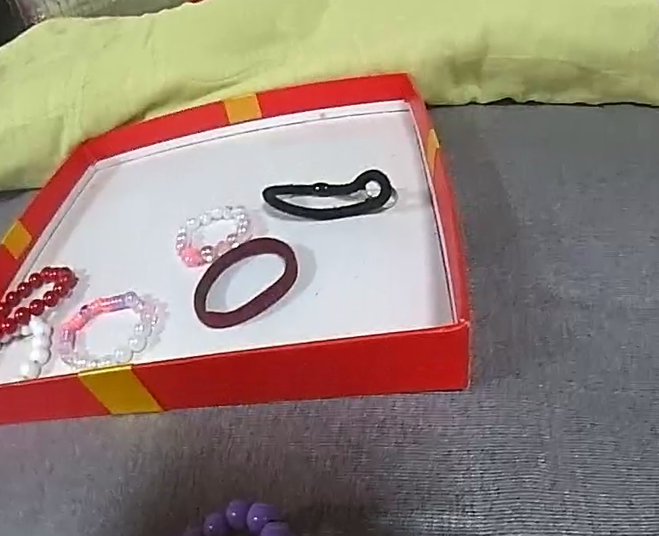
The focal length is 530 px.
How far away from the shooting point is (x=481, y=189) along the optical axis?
28.8 centimetres

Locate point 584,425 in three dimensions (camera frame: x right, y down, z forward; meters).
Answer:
(0.090, 0.048, 0.161)

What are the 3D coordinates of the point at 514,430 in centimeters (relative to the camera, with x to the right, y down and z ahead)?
(6.4, 5.1, 16.4)

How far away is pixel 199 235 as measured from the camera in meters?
0.285

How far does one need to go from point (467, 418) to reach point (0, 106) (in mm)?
447

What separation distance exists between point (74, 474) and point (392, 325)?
14.0cm

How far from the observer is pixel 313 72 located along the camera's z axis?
1.253ft

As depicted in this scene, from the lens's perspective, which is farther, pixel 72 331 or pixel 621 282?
pixel 72 331

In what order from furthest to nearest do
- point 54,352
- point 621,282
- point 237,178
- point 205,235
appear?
1. point 237,178
2. point 205,235
3. point 54,352
4. point 621,282

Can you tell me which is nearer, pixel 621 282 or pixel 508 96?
pixel 621 282

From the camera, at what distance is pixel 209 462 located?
0.565ft

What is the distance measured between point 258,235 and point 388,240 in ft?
0.222

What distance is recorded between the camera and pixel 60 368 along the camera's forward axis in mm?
228

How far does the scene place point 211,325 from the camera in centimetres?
22.1

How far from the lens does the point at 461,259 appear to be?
186 mm

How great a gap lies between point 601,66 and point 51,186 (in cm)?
42.7

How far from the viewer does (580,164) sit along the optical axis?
304mm

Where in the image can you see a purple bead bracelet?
(227,516)
